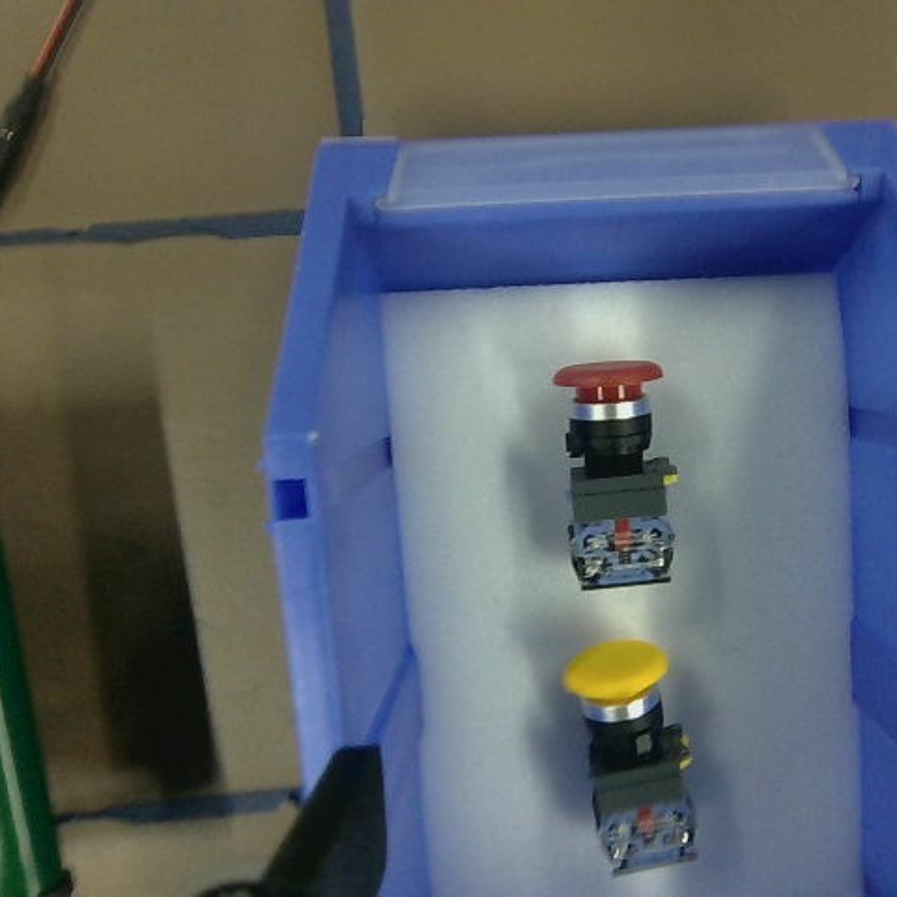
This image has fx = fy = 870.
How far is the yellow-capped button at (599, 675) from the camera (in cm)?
31.8
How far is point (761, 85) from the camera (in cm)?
34.9
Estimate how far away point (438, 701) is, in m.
0.34
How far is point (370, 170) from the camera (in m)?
0.28
